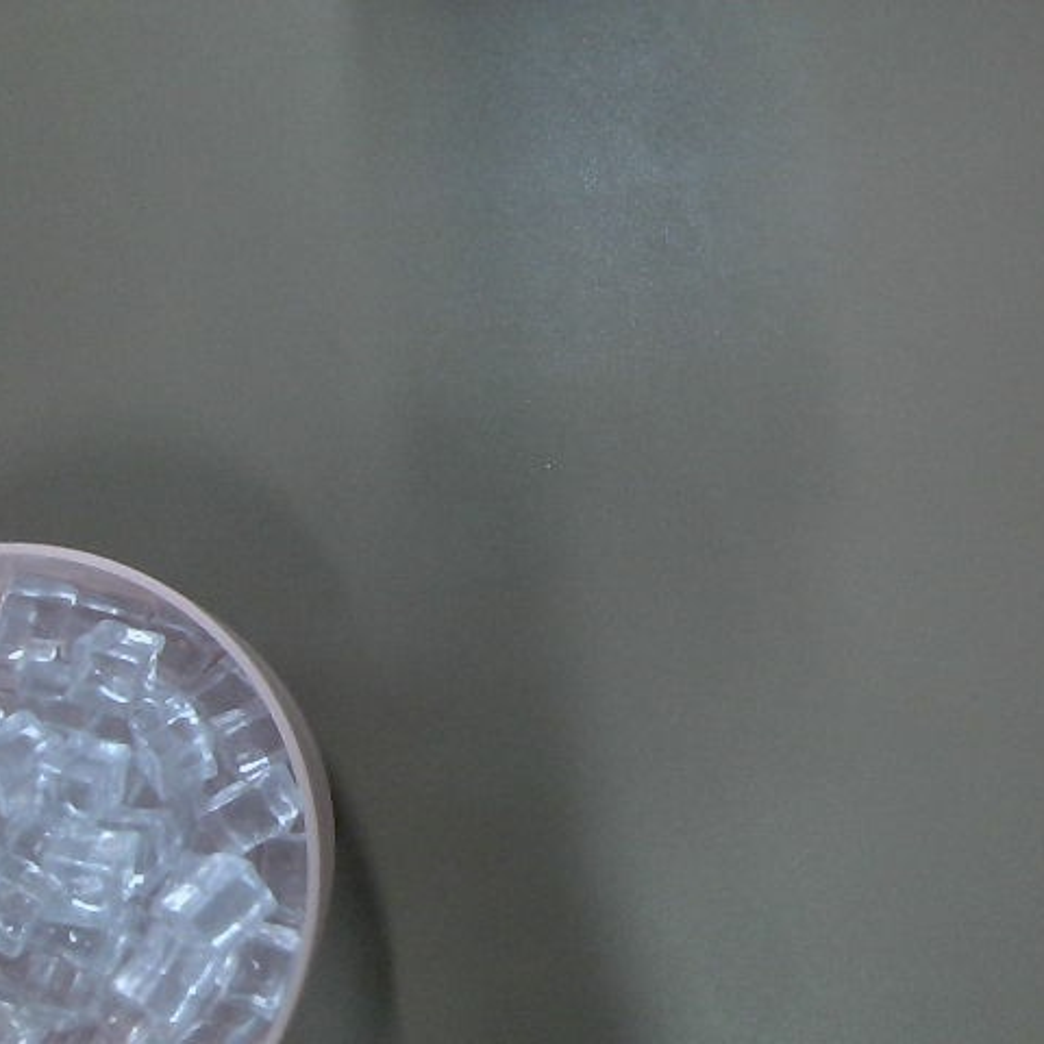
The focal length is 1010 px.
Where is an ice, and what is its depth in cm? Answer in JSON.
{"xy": [253, 810], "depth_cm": 32.8}
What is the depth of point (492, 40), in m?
0.427
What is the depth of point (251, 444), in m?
0.407
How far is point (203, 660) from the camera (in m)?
0.350
